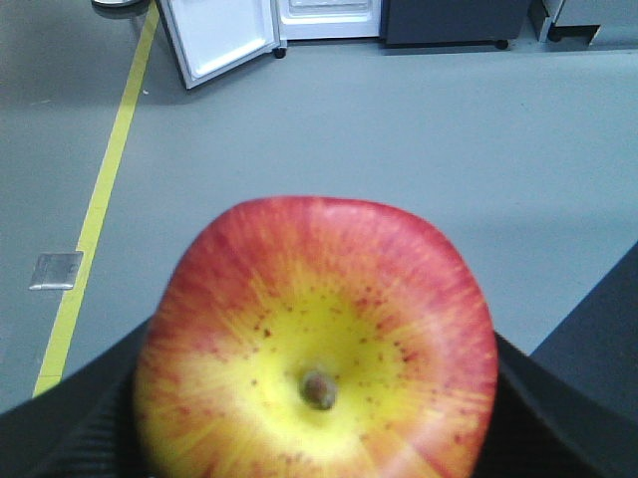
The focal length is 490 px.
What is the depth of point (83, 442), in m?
0.069
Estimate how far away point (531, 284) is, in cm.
127.1
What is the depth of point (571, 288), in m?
1.265
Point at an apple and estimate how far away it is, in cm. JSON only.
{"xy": [320, 344], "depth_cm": 8.9}
